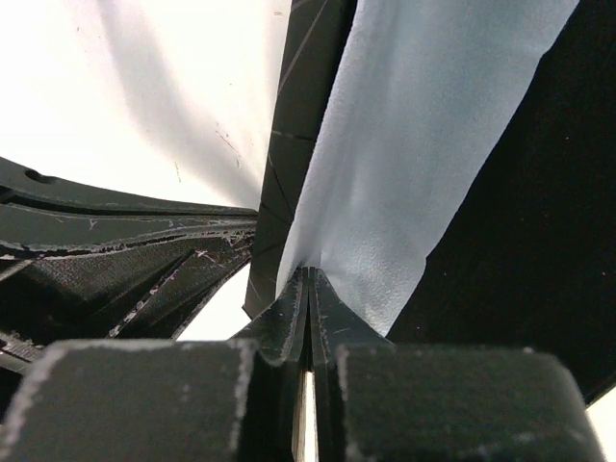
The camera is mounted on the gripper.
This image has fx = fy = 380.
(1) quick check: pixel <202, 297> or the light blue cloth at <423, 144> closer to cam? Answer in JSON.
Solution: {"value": "light blue cloth at <423, 144>"}
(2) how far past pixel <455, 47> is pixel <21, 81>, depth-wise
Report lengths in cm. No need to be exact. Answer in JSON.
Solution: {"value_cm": 13}
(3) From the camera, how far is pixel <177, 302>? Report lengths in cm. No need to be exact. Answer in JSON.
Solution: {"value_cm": 15}
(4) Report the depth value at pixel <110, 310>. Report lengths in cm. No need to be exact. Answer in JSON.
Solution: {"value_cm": 13}
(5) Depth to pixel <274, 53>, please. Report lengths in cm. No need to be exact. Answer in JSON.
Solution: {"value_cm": 13}
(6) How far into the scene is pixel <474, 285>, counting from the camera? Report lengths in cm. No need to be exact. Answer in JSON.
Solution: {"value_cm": 12}
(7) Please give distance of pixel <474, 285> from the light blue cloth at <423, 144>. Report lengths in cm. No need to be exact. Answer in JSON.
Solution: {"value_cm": 5}
